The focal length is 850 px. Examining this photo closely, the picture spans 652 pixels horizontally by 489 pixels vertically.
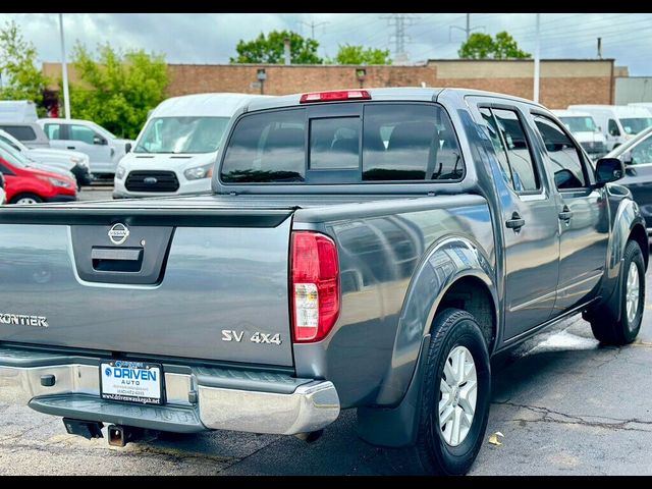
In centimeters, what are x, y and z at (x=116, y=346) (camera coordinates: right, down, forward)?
(-89, 43, 358)

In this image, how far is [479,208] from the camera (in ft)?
14.5

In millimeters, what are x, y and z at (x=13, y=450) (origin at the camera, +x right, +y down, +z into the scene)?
(-1703, 1125, 4609)

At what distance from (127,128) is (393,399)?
39.7 metres

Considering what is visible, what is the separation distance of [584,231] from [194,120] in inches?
448

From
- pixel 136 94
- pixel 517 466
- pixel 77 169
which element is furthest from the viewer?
pixel 136 94

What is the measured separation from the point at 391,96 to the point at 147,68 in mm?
39463

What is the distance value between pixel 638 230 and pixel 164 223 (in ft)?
15.2

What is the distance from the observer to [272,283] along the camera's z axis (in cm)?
321

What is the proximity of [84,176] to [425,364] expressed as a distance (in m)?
19.0

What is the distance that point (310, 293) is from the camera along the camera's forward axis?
3.19 m

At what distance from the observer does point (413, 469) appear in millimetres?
4008

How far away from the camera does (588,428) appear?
480 cm

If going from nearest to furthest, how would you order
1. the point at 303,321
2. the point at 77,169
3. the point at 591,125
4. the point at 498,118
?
1. the point at 303,321
2. the point at 498,118
3. the point at 77,169
4. the point at 591,125

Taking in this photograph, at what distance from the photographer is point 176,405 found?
346 cm

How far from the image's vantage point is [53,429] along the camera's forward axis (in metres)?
4.98

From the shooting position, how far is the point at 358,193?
4852 mm

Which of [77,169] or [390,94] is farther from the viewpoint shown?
[77,169]

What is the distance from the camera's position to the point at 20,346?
3885 millimetres

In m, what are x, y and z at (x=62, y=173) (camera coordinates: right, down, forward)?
(-5.12, -1.38, 16.44)

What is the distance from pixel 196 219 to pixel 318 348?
0.72 metres

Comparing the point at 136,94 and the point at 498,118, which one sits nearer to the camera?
the point at 498,118

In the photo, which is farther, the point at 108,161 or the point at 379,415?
the point at 108,161
